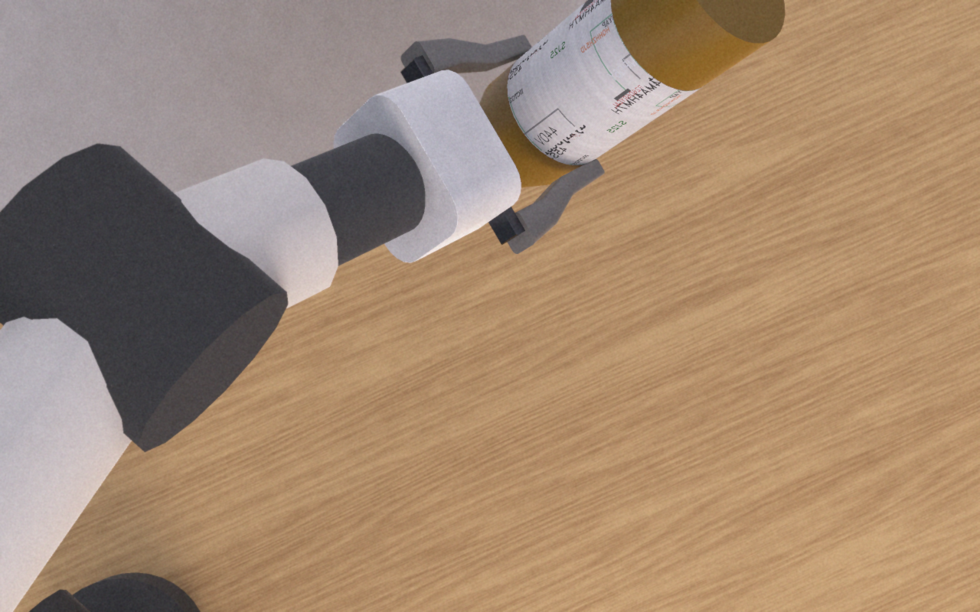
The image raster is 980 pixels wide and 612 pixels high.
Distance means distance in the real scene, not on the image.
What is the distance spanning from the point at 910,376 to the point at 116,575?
50.6 centimetres

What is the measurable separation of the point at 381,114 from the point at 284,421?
30.6 centimetres

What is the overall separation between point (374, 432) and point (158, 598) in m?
0.159

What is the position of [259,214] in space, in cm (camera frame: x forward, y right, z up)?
(40.2, -8.1, 3.2)

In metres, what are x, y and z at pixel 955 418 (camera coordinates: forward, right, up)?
(0.716, 0.292, -0.071)

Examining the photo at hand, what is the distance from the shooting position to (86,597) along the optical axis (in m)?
0.671

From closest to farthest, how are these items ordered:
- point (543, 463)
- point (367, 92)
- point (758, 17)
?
point (758, 17) < point (543, 463) < point (367, 92)

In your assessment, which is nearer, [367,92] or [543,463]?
[543,463]

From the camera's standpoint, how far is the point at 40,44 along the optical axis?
1.398m

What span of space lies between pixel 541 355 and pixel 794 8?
0.280 m

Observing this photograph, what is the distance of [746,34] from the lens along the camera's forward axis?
450 mm

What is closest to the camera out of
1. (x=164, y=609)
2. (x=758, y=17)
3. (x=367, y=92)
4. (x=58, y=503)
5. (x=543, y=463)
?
(x=58, y=503)

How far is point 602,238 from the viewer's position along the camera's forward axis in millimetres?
727

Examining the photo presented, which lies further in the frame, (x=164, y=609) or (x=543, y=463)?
(x=543, y=463)

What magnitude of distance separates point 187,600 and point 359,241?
1.147 feet

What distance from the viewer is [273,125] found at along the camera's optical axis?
54.67 inches

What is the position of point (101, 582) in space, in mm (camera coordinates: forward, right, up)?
(675, -229, -163)

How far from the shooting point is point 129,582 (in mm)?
674

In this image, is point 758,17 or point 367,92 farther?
point 367,92

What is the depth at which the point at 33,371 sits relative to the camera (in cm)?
35.6

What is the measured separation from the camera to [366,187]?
17.29 inches

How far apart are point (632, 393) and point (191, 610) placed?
0.983 ft

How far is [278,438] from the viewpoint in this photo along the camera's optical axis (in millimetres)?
715
